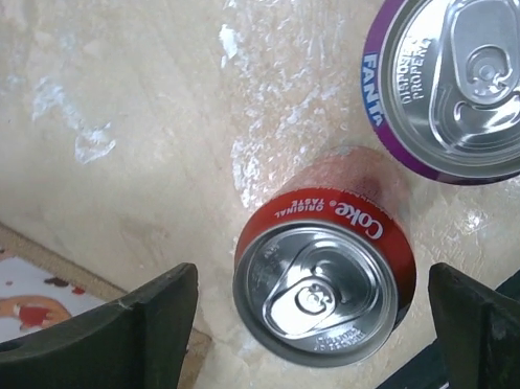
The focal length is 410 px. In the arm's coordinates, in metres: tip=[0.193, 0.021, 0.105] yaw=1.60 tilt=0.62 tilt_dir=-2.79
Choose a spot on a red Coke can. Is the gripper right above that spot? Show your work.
Red Coke can: at (322, 288)
Going straight down, the gripper lands at: (313, 272)
Gap right in the picture ≈ 0.008 m
Gap up in the picture ≈ 0.005 m (as if seen from straight overhead; perspective puts the point's pixel below the landing spot)
Picture right, in the arm's axes = (cos(yaw), sin(yaw)) = (cos(1.60), sin(1.60)) = (-0.029, 1.000)
Picture up, in the arm's axes = (-sin(yaw), cos(yaw)) = (-1.000, -0.029)
Move = gap right × picture right + gap up × picture up = 0.008 × (-0.029, 1.000) + 0.005 × (-1.000, -0.029) = (-0.005, 0.008) m
New position = tip + move = (0.193, 0.021) + (-0.005, 0.008) = (0.188, 0.029) m
Length of the move = √((-0.005)² + 0.008²) = 0.009 m
Lined up (within 0.02 m)? 0.009 < 0.02, so yes
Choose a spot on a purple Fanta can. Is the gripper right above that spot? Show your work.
Purple Fanta can: at (493, 67)
Going straight down, the gripper lands at: (313, 272)
Gap right in the picture ≈ 0.050 m
Gap up in the picture ≈ 0.068 m
Picture right, in the arm's axes = (cos(yaw), sin(yaw)) = (cos(1.60), sin(1.60)) = (-0.029, 1.000)
Picture up, in the arm's axes = (-sin(yaw), cos(yaw)) = (-1.000, -0.029)
Move = gap right × picture right + gap up × picture up = 0.050 × (-0.029, 1.000) + 0.068 × (-1.000, -0.029) = (-0.069, 0.048) m
New position = tip + move = (0.193, 0.021) + (-0.069, 0.048) = (0.124, 0.069) m
Length of the move = √((-0.069)² + 0.048²) = 0.084 m
Lined up (within 0.02 m)? 0.084 ≥ 0.02, so no
